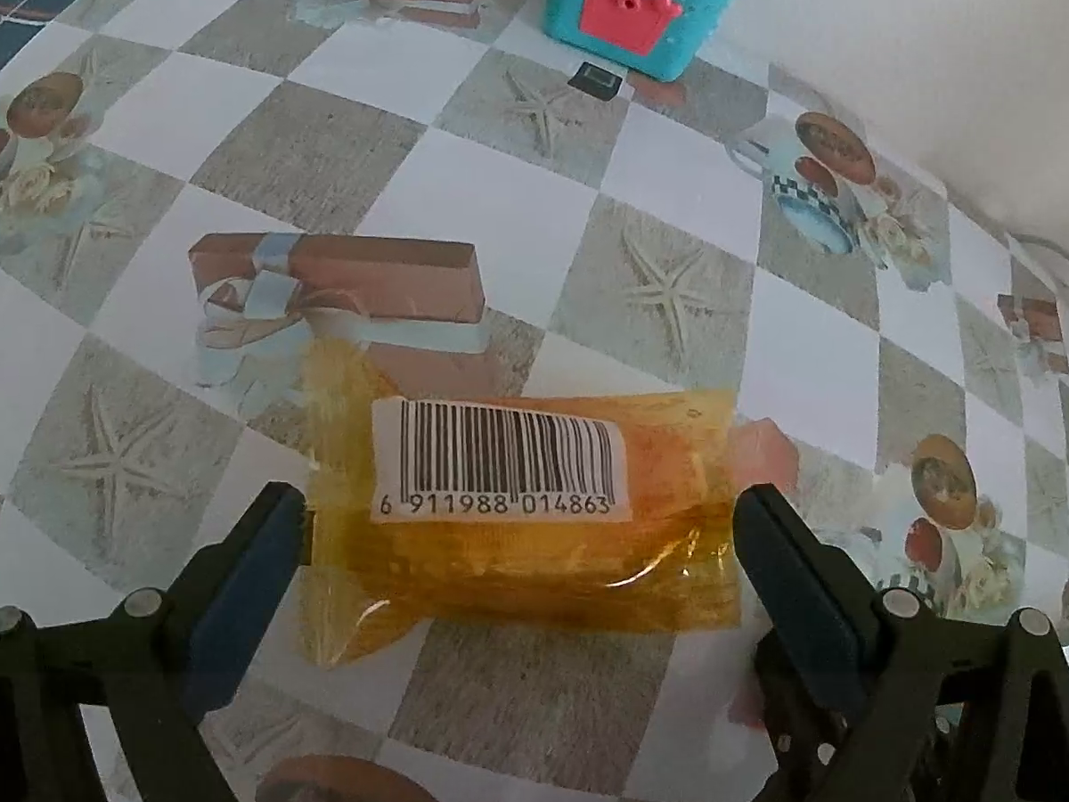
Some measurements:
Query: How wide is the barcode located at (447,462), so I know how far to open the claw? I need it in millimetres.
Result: 23 millimetres
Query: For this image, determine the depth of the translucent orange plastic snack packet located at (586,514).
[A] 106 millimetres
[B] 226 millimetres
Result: A
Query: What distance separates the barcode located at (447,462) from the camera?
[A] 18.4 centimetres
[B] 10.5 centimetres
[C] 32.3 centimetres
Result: B
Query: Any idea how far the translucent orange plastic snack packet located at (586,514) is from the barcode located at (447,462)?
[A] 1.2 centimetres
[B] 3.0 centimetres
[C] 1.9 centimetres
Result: B
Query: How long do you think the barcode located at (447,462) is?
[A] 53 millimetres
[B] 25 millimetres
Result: A
